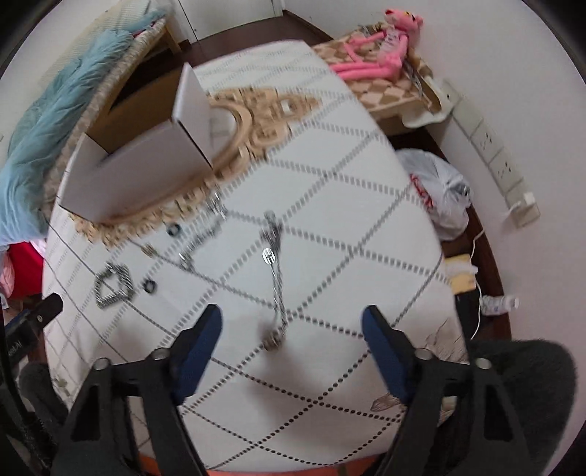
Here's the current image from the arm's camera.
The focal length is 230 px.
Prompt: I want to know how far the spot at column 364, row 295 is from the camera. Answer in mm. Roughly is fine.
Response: 151

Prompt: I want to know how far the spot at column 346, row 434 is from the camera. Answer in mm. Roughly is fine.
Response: 122

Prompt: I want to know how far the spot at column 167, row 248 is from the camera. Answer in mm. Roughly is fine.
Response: 184

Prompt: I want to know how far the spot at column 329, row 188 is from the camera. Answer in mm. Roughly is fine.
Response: 178

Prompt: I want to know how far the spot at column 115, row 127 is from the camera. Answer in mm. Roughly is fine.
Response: 200

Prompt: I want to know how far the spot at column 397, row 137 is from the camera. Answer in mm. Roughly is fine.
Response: 637

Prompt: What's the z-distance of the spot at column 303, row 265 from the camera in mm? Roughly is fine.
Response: 163

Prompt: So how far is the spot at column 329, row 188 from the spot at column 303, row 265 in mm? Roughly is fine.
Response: 67

